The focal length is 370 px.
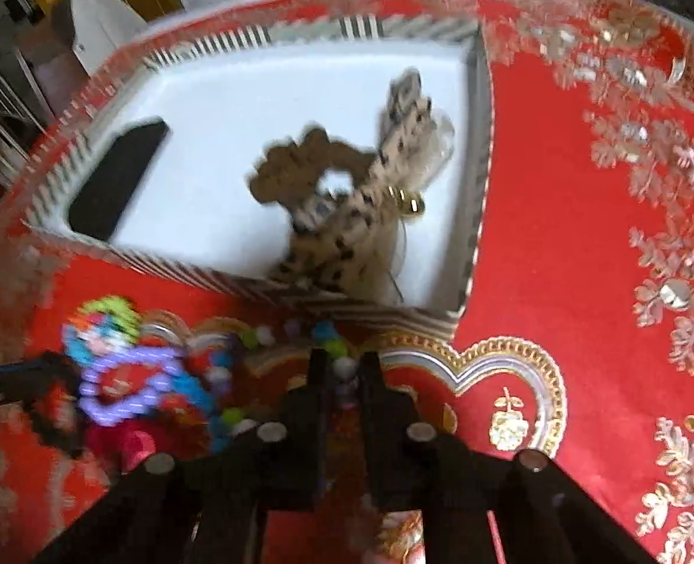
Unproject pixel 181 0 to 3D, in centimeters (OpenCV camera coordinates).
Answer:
(-54.1, -91.9, 82.8)

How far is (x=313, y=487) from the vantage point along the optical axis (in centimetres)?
6.3

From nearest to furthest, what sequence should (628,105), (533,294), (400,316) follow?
(400,316), (533,294), (628,105)

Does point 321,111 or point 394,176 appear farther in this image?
point 321,111

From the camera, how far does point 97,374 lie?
17.4 cm

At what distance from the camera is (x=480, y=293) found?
6.38 inches

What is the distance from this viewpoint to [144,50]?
41.2cm

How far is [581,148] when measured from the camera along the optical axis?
0.614 ft

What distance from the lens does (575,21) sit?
0.858 ft

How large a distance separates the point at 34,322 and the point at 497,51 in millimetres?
449

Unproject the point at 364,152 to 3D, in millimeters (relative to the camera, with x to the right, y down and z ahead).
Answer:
(10, -70, 187)

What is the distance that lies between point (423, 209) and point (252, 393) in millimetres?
121

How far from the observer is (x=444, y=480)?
0.198 feet

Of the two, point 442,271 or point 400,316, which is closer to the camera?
point 400,316

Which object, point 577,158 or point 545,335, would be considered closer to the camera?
point 545,335

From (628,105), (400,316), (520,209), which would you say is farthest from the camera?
(628,105)

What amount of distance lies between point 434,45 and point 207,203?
209 mm

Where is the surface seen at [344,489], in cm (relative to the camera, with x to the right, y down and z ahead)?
(-0.1, 8.8, 13.5)

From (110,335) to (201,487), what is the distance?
15.1 cm

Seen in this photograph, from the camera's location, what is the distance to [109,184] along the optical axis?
0.218 metres

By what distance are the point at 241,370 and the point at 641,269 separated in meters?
0.216

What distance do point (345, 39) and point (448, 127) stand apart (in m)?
0.147

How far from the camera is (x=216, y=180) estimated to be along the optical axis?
0.224 metres
